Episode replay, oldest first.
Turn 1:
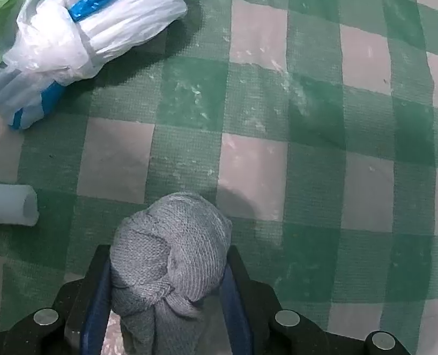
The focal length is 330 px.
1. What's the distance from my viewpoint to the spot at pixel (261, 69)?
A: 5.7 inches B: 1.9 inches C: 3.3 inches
A: 5.7 inches
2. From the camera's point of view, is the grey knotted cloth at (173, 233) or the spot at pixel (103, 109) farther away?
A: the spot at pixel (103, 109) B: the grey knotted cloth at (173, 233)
A: the spot at pixel (103, 109)
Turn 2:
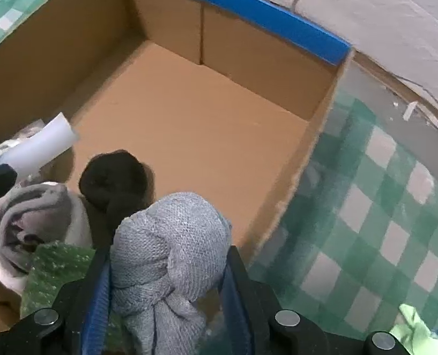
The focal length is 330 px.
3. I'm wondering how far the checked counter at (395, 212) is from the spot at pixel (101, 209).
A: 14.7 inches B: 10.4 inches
B: 10.4 inches
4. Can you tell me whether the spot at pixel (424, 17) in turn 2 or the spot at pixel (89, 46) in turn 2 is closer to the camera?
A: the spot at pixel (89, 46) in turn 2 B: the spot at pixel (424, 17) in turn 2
A: the spot at pixel (89, 46) in turn 2
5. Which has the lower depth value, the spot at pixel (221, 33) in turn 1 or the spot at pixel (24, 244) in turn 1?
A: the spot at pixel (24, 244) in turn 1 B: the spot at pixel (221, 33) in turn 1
A: the spot at pixel (24, 244) in turn 1
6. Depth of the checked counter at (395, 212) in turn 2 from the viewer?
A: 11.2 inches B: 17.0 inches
A: 11.2 inches
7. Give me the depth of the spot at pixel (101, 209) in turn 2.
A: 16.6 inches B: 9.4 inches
B: 9.4 inches
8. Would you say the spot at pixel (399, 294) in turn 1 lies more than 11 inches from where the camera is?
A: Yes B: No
B: No
